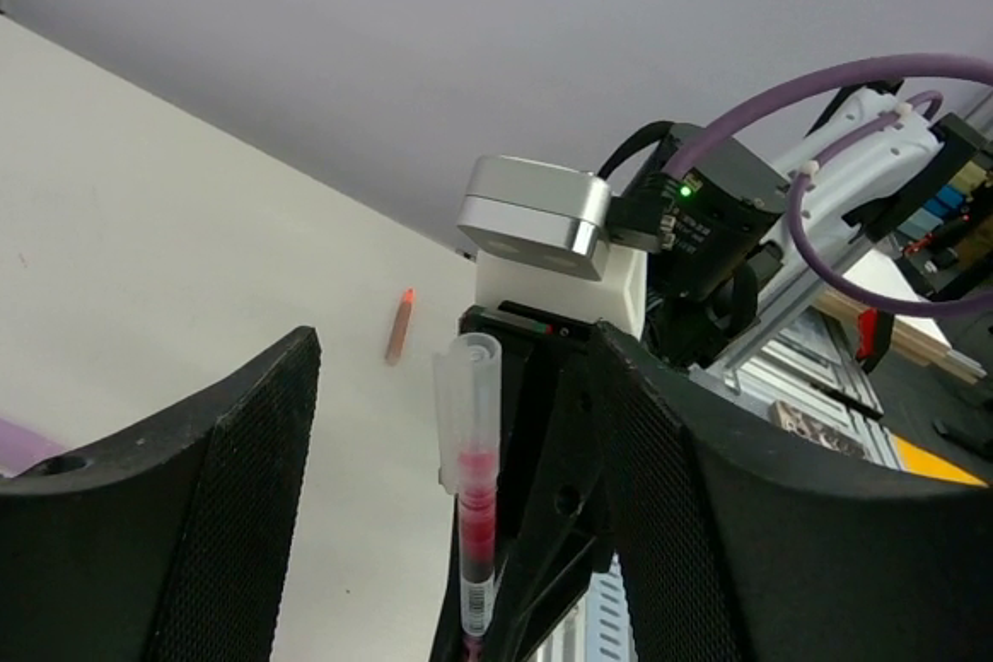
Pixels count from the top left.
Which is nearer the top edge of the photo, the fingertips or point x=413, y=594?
The fingertips

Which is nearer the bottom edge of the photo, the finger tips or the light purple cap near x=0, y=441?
The light purple cap near x=0, y=441

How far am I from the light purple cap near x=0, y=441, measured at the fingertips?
Around 38.5 centimeters

